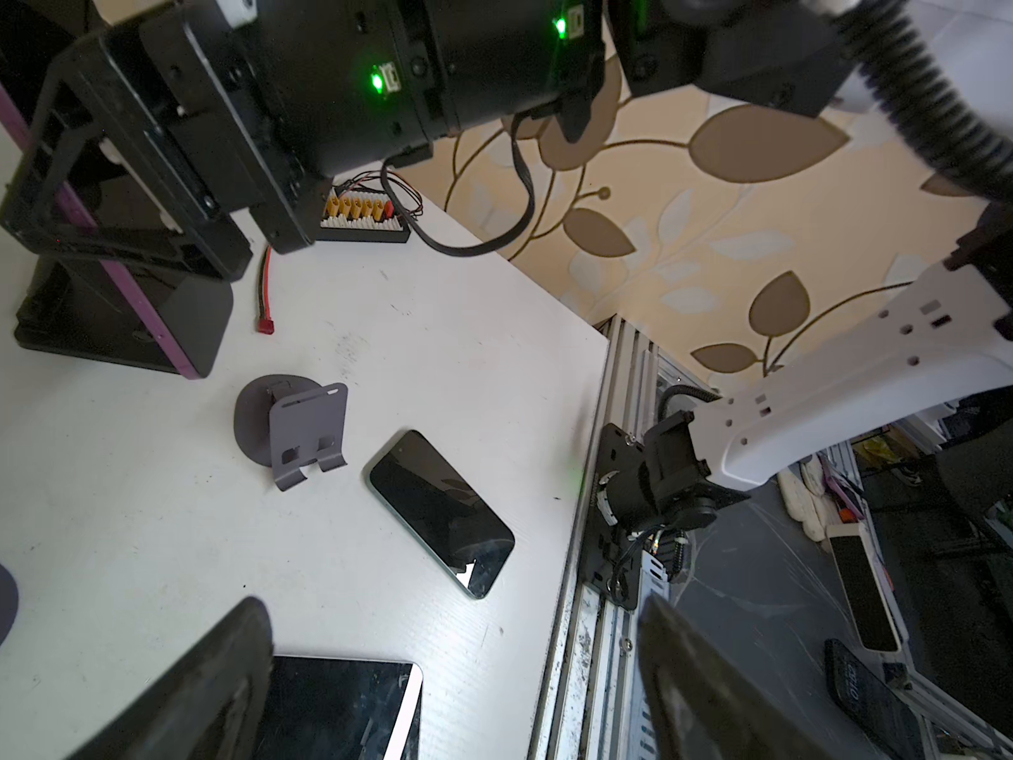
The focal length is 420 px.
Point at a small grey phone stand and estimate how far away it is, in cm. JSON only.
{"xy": [287, 413], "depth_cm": 29.8}
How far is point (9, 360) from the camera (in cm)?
30.3
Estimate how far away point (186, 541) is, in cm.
30.0
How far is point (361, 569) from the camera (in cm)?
34.3
